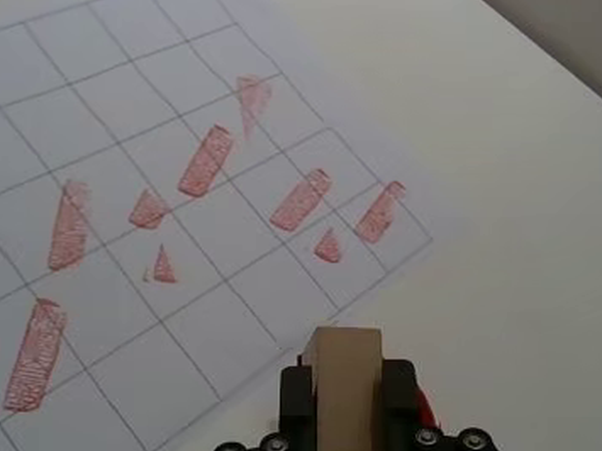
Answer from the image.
Q1. Is the camera closer to the point at x=585, y=56 than to the point at x=22, y=195? Return a boolean.
A1. False

Q2. How far is the point at x=540, y=348 from where the picture was taken?
A2. 29.7 centimeters.

Q3. Checking: how far is the point at x=341, y=151 from my camera right now?
A3. 31.5 centimeters.

Q4. For this image, is the point at x=421, y=265 less than 70 centimeters away from the camera? Return a boolean.
A4. True

Q5. How far apart, point to point, are the point at x=333, y=134 and the point at x=540, y=348?
A5. 13.7 centimeters.

Q6. Could you work out the distance between the point at x=585, y=56 and the point at x=22, y=195?
A6. 32.4 centimeters.

Q7. Could you estimate how far the point at x=333, y=134 is from the camera?
A7. 31.9 centimeters.

Q8. How far is the point at x=275, y=343 from me, looking through this camera?
A8. 26.7 centimeters.

